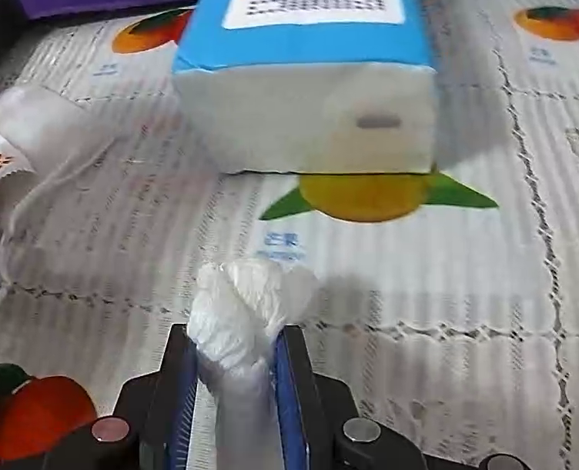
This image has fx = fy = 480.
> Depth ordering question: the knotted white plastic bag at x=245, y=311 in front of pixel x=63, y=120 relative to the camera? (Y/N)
Y.
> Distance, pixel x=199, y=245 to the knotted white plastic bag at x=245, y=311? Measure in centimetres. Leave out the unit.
6.3
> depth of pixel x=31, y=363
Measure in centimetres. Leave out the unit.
15.6
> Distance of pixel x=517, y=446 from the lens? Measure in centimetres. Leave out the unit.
12.0
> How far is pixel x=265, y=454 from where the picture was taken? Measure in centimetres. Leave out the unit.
11.5
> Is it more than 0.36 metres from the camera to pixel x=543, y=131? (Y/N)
N.
